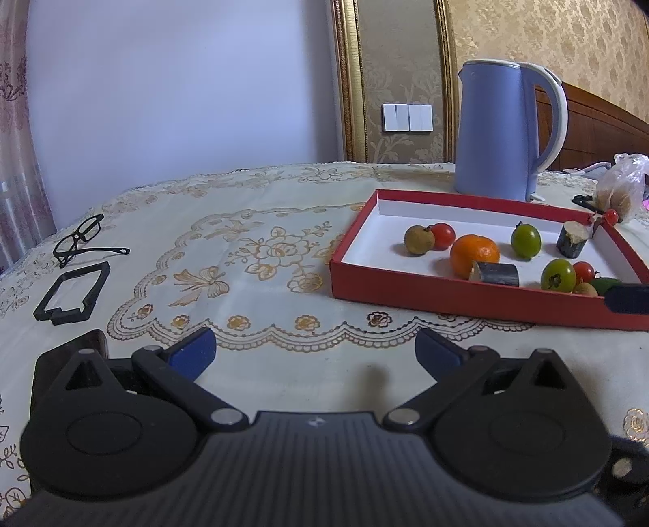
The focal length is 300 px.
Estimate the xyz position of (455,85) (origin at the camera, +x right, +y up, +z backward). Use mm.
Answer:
(470, 578, -824)

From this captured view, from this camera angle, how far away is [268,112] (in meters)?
0.91

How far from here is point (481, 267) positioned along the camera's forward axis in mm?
196

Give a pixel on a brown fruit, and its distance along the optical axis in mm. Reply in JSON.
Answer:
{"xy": [418, 240], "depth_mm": 277}

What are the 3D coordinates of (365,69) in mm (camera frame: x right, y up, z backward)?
(153, 578, -796)

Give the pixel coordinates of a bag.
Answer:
[621, 187]

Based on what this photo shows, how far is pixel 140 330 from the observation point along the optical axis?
0.22 m

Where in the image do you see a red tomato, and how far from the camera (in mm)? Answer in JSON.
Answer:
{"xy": [443, 235], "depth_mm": 282}

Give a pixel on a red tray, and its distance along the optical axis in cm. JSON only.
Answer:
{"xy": [446, 298], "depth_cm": 20.1}

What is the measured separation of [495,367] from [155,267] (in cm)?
33.8

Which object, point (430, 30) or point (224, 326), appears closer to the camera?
point (224, 326)

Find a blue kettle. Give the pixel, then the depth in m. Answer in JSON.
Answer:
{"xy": [499, 130], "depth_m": 0.363}

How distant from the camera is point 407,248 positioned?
0.29m

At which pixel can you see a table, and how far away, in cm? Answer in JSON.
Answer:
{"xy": [264, 377], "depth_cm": 17.6}

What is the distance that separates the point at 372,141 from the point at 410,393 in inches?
34.57

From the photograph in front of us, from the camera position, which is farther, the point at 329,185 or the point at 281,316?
the point at 329,185

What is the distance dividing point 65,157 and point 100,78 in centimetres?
33.7

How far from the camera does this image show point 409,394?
15.5 centimetres

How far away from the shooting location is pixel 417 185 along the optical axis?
0.51 metres

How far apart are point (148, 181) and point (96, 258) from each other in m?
0.70

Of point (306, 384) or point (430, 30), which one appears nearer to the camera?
point (306, 384)

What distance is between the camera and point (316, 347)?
197 mm

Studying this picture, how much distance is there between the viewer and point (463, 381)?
0.07 metres
